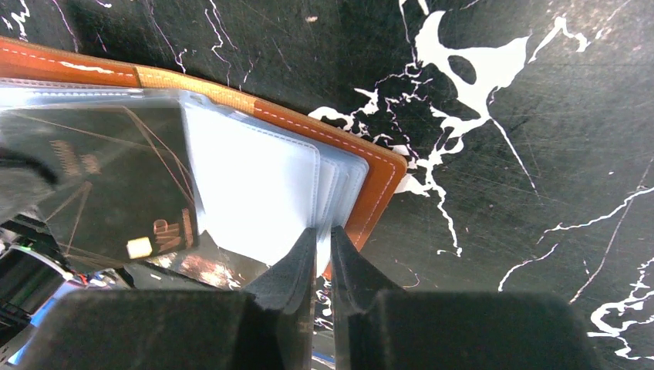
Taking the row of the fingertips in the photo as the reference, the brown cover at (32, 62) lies above it.
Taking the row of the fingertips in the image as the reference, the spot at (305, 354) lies below it.
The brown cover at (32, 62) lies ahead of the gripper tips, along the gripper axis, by 3cm.
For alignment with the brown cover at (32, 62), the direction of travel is left.
